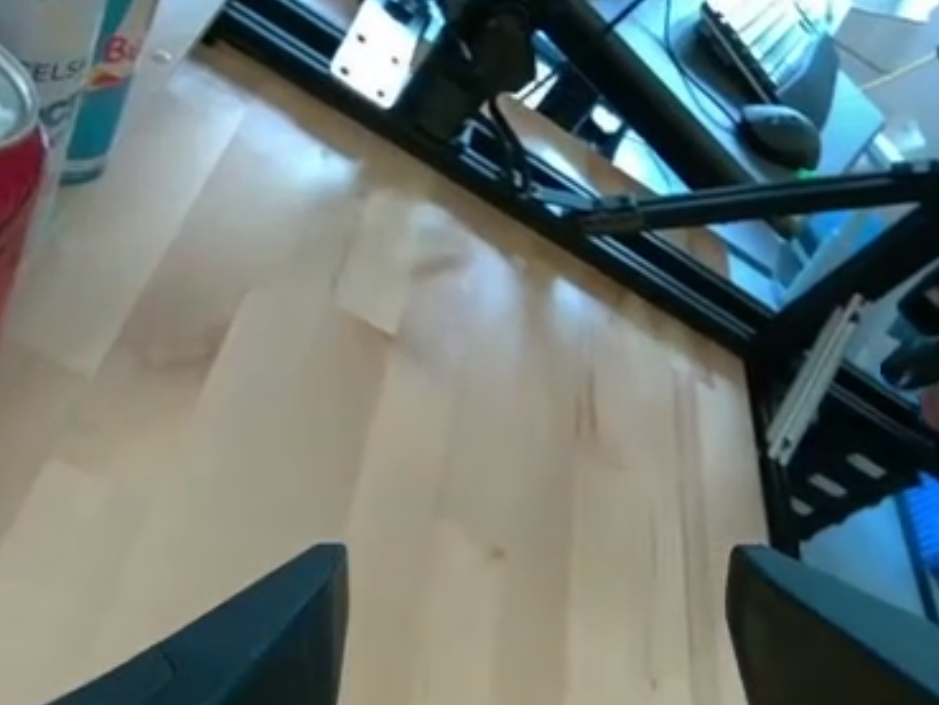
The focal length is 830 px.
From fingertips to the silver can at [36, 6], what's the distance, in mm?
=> 248
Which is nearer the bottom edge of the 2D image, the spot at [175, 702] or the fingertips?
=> the spot at [175, 702]
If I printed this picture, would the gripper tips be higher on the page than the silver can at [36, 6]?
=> no
